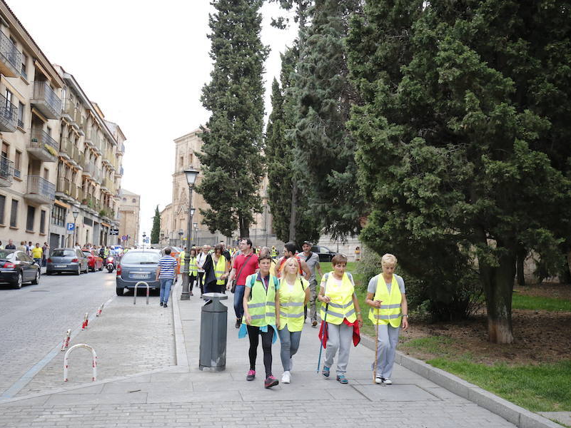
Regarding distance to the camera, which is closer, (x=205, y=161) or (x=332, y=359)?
(x=332, y=359)

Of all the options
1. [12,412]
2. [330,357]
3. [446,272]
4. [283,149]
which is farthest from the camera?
[283,149]

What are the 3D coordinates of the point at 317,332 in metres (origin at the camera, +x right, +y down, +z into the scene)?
(0.64, 2.41, 10.98)

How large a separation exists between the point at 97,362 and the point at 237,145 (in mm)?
31971

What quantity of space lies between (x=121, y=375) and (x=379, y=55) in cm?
645

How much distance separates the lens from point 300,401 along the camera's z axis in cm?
579

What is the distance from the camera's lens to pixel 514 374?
6.74 meters

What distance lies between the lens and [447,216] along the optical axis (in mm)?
7801

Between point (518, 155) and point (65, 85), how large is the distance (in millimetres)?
39926

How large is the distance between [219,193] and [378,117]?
30.2m

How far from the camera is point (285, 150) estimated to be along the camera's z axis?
3238cm

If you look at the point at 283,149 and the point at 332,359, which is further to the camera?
the point at 283,149

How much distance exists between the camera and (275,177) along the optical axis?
108ft

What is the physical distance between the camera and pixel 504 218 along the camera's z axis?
753cm

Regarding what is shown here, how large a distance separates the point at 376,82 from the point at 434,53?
119 cm

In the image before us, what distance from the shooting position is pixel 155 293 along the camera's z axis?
1934cm

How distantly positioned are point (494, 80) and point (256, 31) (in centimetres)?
3483

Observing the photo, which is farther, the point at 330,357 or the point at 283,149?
the point at 283,149

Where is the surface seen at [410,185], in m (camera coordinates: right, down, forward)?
(1.81, -0.42, 7.90)

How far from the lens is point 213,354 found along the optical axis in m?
7.03

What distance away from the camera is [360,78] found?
962 centimetres

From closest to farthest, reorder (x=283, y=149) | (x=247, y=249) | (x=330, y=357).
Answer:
(x=330, y=357), (x=247, y=249), (x=283, y=149)

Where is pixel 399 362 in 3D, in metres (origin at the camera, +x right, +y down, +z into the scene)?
(1.69, 2.20, 8.07)
